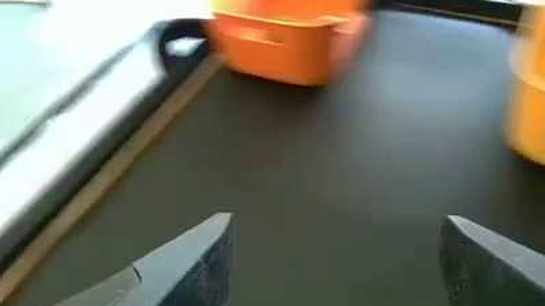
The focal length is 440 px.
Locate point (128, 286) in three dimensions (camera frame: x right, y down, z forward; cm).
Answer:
(-2.3, 2.1, 7.0)

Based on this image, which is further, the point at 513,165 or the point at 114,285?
the point at 513,165

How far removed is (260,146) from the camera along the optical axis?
14.85 inches

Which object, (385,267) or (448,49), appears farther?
(448,49)

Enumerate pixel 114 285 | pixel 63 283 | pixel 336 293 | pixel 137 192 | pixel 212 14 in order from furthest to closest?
pixel 212 14, pixel 137 192, pixel 63 283, pixel 336 293, pixel 114 285

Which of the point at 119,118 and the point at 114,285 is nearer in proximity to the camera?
the point at 114,285

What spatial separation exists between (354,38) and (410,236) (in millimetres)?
229

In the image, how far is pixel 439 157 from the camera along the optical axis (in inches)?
13.57

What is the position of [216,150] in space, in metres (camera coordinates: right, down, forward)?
(-0.048, -0.002, 0.380)

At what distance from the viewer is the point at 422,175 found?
0.336 metres

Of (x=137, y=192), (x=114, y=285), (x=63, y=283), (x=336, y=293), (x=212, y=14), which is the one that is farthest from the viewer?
(x=212, y=14)

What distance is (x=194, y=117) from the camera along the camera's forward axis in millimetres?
413

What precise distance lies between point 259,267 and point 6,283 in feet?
0.595

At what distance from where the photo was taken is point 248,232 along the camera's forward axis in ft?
1.053

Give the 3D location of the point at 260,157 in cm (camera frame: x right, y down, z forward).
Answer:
(-0.9, 0.4, 36.9)

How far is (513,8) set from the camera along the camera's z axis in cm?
45.1

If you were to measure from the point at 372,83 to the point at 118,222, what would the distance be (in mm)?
255

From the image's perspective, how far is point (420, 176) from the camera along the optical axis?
33.5 cm

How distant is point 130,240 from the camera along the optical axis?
0.329m

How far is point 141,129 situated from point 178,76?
0.069m

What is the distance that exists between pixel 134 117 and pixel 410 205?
25.2 cm

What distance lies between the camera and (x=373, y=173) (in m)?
0.343

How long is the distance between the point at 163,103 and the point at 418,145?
239mm
